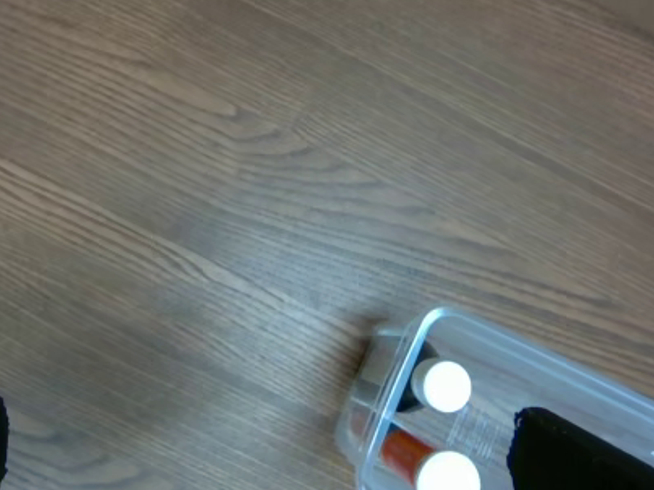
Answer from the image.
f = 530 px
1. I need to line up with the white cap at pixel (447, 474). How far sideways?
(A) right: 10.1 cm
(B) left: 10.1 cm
(A)
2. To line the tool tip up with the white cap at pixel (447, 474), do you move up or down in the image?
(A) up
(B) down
(B)
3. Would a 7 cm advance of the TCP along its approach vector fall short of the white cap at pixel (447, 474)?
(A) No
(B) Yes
(B)
